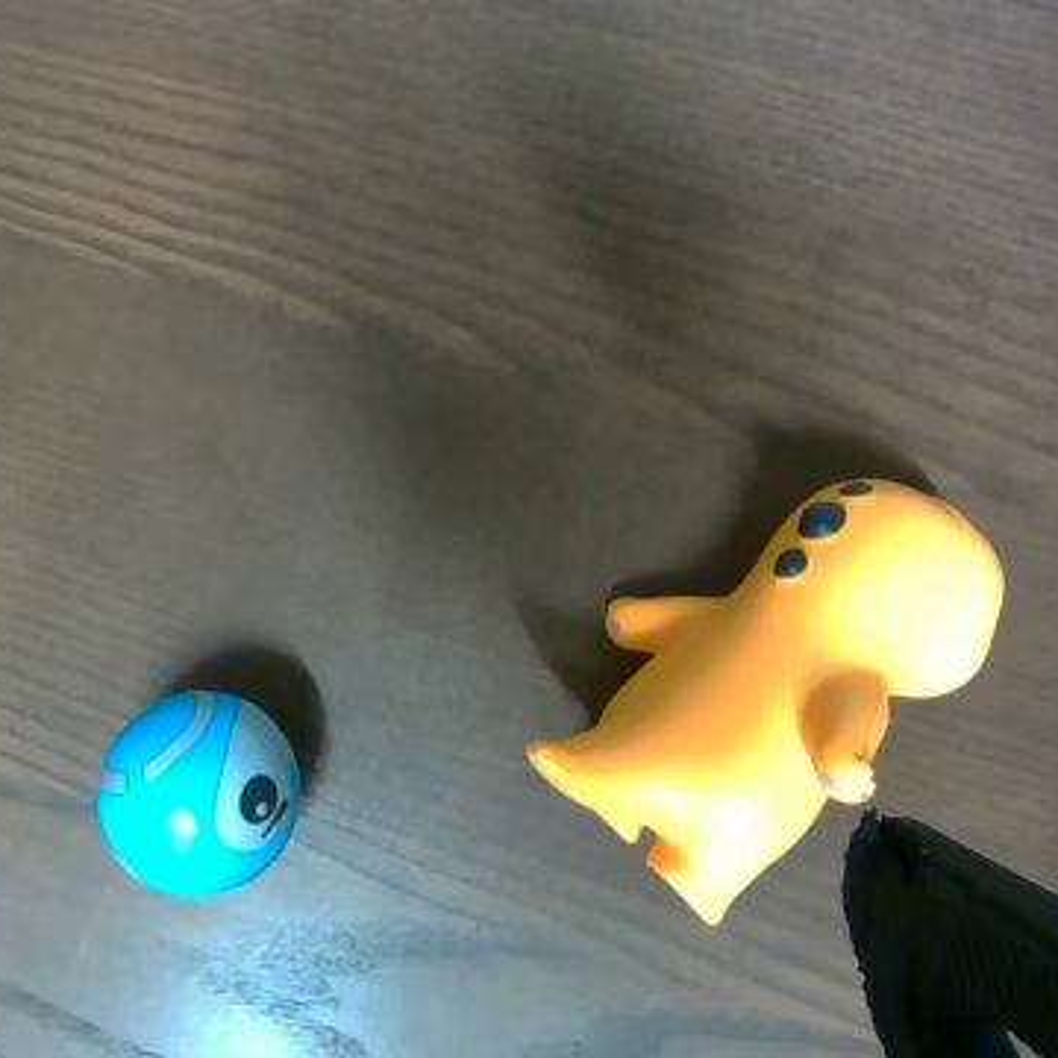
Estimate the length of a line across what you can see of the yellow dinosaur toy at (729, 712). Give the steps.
True size ≈ 13.2 cm
Opposite edges: (620, 836), (924, 493)
Size in the image = √((924 − 620)² + (836 − 493)²) = 458 px
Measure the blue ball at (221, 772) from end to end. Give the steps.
True size ≈ 5.6 cm
Opposite edges: (127, 867), (272, 722)
Size in the image = √((272 − 127)² + (867 − 722)²) = 205 px
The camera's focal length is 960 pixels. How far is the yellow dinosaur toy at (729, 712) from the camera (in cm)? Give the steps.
Distance from the camera = focal length × true size / size in the image = 960 × 13.2 / 458 = 27.7 cm
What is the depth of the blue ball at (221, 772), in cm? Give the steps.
Distance from the camera = focal length × true size / size in the image = 960 × 5.6 / 205 = 26.2 cm
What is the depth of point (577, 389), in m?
0.336
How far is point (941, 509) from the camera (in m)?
0.270
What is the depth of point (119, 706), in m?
0.323
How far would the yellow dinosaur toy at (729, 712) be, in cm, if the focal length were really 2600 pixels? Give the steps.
Distance from the camera = focal length × true size / size in the image = 2600 × 13.2 / 458 = 74.9 cm
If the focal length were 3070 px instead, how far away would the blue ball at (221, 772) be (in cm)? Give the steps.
Distance from the camera = focal length × true size / size in the image = 3070 × 5.6 / 205 = 83.9 cm
